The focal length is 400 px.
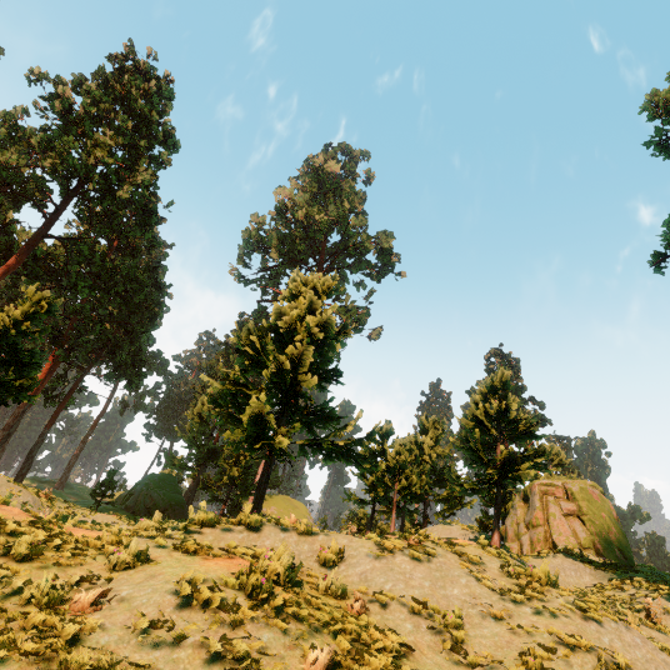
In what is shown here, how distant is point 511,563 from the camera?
9.33 meters

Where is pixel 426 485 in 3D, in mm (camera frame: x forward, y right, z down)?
(22221, 5236, 8520)

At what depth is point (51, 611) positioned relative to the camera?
503cm

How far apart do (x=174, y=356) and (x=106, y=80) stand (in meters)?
58.7

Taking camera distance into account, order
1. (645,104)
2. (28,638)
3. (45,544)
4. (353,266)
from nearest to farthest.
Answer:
(28,638)
(45,544)
(645,104)
(353,266)

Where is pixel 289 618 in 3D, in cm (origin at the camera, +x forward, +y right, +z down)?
(565, -63, 403)

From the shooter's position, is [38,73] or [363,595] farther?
[38,73]

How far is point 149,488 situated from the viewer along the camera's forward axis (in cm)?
3547

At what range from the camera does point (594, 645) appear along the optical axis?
6.69 metres

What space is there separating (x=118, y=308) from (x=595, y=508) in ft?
134

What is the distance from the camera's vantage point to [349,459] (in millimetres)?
13997

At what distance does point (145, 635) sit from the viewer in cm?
458

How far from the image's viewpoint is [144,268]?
43024 millimetres

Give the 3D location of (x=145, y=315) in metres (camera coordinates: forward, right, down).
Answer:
(40.02, -18.39, -1.85)

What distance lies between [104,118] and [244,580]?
34162mm

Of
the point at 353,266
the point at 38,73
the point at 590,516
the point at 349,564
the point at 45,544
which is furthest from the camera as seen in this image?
the point at 353,266

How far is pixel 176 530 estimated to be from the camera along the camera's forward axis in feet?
27.4

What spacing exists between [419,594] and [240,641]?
4.19 metres

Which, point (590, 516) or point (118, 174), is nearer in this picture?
point (590, 516)

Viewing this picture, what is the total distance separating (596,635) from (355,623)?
4.70 m

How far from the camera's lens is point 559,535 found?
58.0 ft

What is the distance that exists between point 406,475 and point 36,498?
2175 centimetres

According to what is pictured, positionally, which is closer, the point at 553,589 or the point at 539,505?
the point at 553,589
